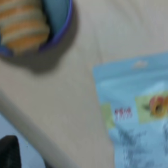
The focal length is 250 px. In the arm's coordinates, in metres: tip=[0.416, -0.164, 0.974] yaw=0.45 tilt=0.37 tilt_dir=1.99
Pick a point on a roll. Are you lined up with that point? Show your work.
Roll: pixel (16, 16)
Going straight down, the gripper lands at: (107, 105)
Gap right in the image ~ -0.106 m
Gap up in the image ~ 0.111 m
Image right, in the arm's axes = (cos(yaw), sin(yaw)) = (cos(0.45), sin(0.45)) = (0.900, 0.435)
Image up, in the arm's axes = (-sin(yaw), cos(yaw)) = (-0.435, 0.900)
Move = gap right * image right + gap up * image up = -0.106 * (0.900, 0.435) + 0.111 * (-0.435, 0.900) = (-0.144, 0.054) m
Target = tip + move = (0.416, -0.164) + (-0.144, 0.054) = (0.272, -0.110) m
Distance to move = sqrt((-0.144)**2 + 0.054**2) = 0.154 m
Lined up (within 0.02 m)? 0.154 >= 0.02, so no
